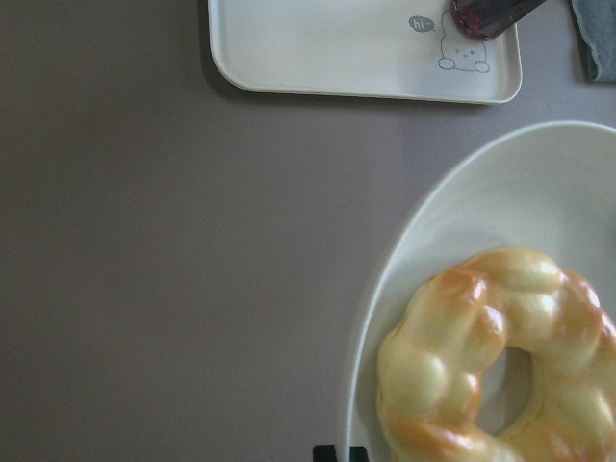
[INFO] the cream tray located at <337, 47> range from camera: 39.1 centimeters
[INFO] the plate located at <452, 192> depth estimate: 15.7 centimeters
[INFO] camera range to the surface at <332, 232>: 37.5 centimeters
